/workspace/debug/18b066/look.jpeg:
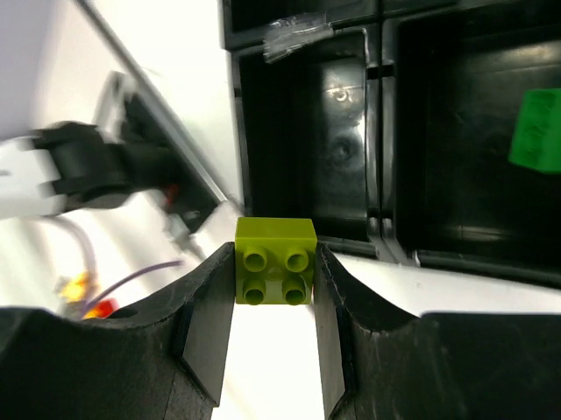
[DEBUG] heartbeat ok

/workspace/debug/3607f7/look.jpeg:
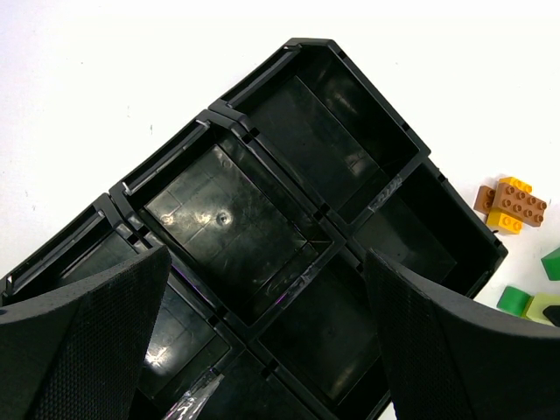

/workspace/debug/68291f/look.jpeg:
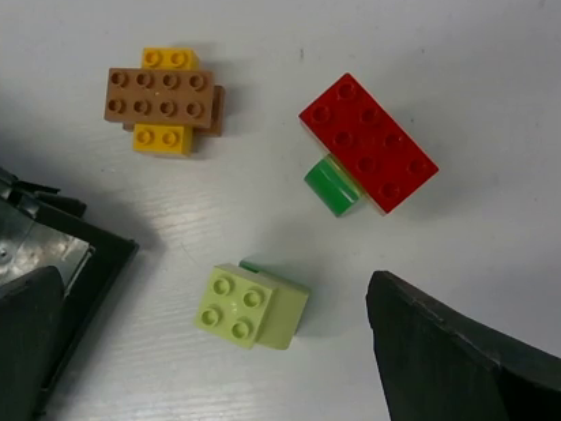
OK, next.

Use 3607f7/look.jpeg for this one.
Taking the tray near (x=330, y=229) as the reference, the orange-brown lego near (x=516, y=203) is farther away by 10.2 centimetres.
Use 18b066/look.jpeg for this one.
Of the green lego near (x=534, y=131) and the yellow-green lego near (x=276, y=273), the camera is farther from the green lego.
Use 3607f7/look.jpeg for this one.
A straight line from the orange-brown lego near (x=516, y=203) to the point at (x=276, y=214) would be 28.5 centimetres long.
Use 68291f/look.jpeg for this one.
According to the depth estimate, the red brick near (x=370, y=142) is 25.3 centimetres from the camera.
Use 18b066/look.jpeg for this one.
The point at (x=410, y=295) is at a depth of 30.9 centimetres.
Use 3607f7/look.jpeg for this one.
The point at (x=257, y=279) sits 35.7 centimetres from the camera.
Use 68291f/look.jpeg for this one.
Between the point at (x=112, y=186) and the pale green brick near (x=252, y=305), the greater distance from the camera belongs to the point at (x=112, y=186).
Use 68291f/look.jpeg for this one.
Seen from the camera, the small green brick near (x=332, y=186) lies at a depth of 31.2 centimetres.
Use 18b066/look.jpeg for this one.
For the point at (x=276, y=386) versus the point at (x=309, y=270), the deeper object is the point at (x=276, y=386).
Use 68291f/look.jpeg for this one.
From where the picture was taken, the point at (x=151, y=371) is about 33.4 centimetres away.
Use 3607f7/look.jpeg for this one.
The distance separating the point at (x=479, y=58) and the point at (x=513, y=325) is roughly 48.7 centimetres.
